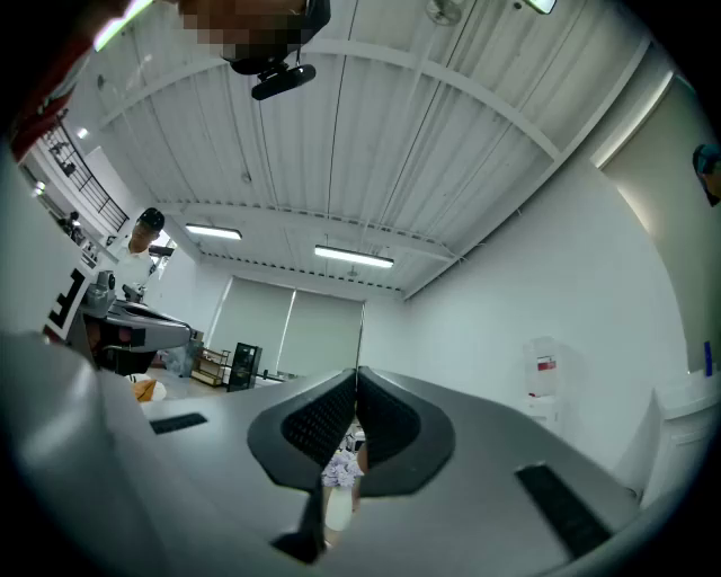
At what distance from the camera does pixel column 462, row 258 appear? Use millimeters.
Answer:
1951 millimeters.
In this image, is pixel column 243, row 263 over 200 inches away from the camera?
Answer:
No.
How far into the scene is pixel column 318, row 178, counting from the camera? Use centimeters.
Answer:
149.8 centimeters.
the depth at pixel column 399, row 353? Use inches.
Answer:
116.8 inches.
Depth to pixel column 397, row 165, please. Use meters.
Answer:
1.271 meters.
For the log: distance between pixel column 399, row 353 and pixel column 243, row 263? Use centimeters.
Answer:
365.2 centimeters.
